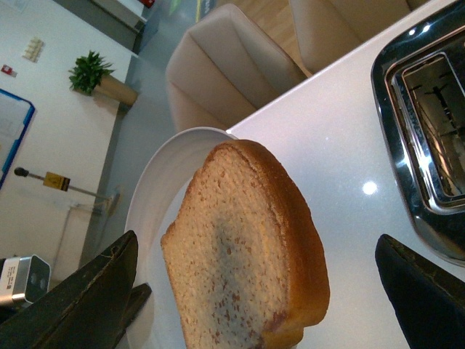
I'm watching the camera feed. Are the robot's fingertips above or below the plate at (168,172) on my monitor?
Below

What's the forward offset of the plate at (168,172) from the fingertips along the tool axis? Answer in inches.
6.0

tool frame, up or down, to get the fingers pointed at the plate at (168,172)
down

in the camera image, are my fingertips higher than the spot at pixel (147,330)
Yes

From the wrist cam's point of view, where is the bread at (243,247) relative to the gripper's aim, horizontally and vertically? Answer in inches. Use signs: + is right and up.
(-0.1, -0.9)

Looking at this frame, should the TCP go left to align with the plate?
Yes

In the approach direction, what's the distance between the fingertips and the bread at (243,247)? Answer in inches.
0.8

